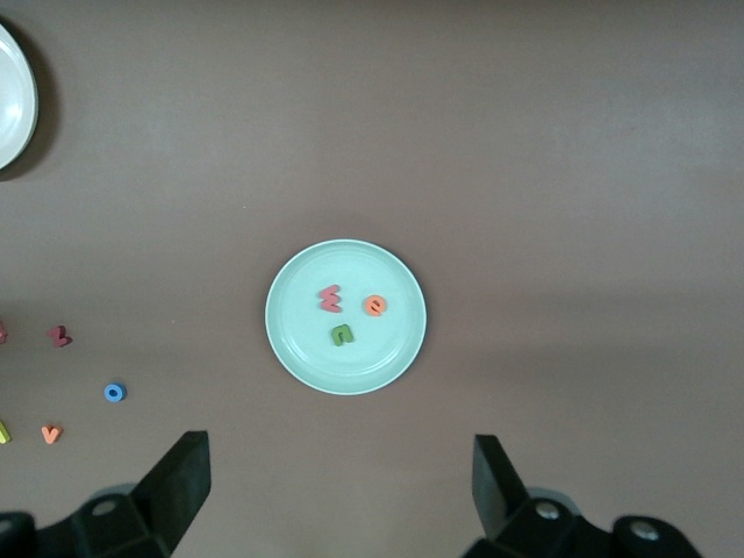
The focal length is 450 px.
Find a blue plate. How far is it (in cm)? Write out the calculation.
Location: (355, 359)
Endpoints: (290, 260), (401, 372)
Apparent span = √((401 − 290)² + (372 − 260)²) = 158 px
Actual span ≈ 19.9 cm
Distance = focal length × actual span / apparent span = 450 × 19.9 / 158 = 56.7 cm
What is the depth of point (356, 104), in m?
0.54
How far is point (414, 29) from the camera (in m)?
0.52
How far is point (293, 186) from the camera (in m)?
0.56
